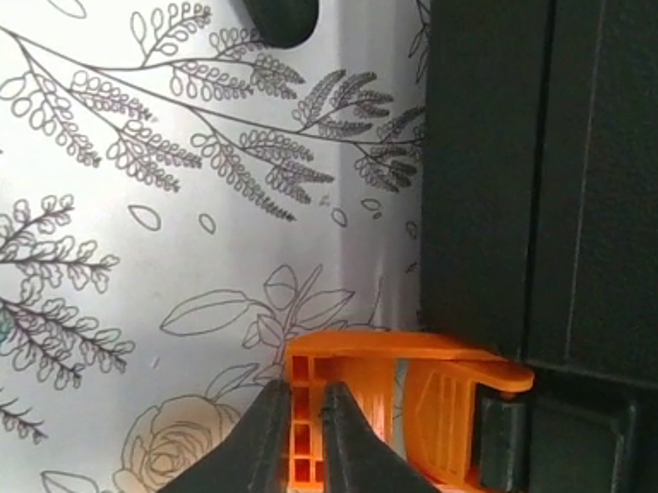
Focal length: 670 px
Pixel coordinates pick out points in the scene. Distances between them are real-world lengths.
As the crow flies, pixel 122,69 to pixel 461,77 is 2.5 inches.
Measured point to point, pixel 247,324 and pixel 641,166 are 3.2 inches apart.
The scene depth at pixel 538,433 is 5.2 inches.
The depth of pixel 122,69 is 4.6 inches.
Depth-wise, of pixel 350,168 and pixel 60,139, the nearer is pixel 60,139.
Between pixel 641,166 and pixel 461,77, the one that comes first in depth is pixel 641,166.
